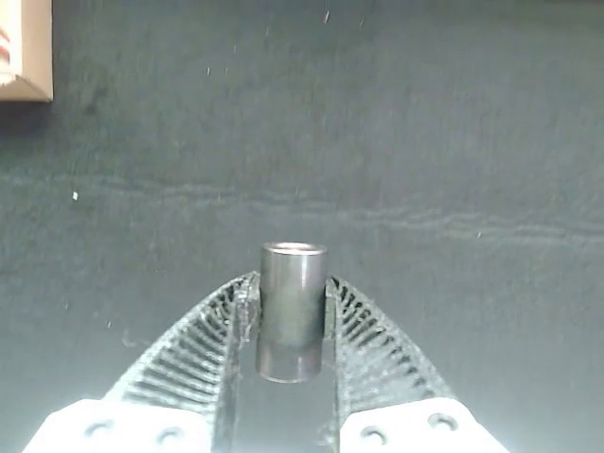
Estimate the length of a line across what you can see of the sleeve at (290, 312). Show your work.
Actual size ≈ 1.9 cm
Edge pixels: (261, 311), (324, 314)
Size in the image = √((324 − 261)² + (314 − 311)²) = 63 px
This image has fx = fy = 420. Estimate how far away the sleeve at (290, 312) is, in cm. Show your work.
Depth = focal length × actual size / size in the image = 420 × 1.9 / 63 = 12.7 cm
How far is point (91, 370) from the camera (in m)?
0.26
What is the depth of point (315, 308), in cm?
12.6
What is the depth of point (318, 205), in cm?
28.5
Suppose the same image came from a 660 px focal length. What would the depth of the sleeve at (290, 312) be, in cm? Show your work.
Depth = focal length × actual size / size in the image = 660 × 1.9 / 63 = 19.9 cm
